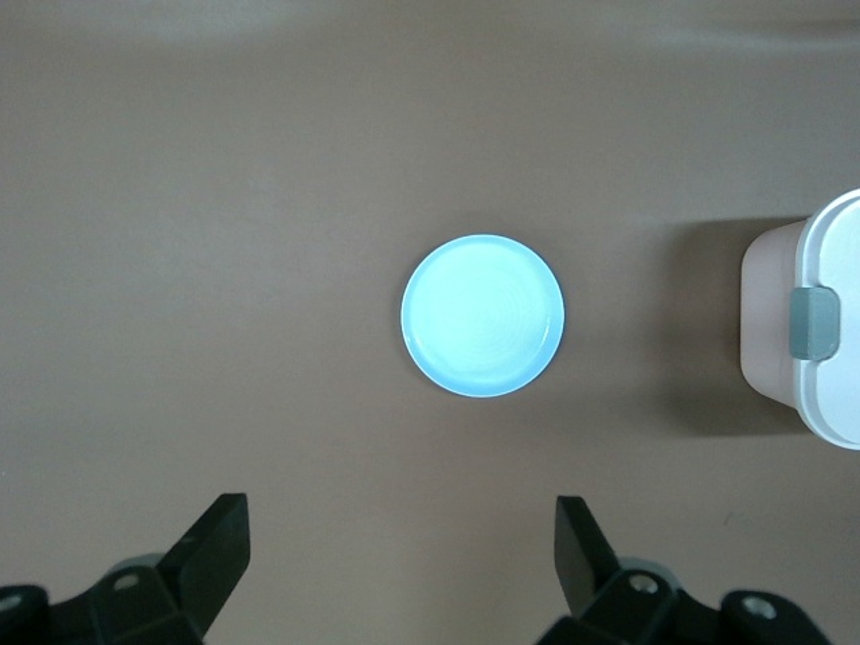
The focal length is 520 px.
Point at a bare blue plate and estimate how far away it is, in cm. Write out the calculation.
Pixel: (483, 316)
Edges: (401, 315), (565, 315)
Size in pixels = 565 − 401 = 164 px
Physical size ≈ 18.8 cm
Distance from the camera = focal length × physical size / size in pixels = 520 × 18.8 / 164 = 59.6 cm
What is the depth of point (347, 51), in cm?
58.8
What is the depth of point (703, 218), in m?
0.61
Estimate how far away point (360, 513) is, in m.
0.63
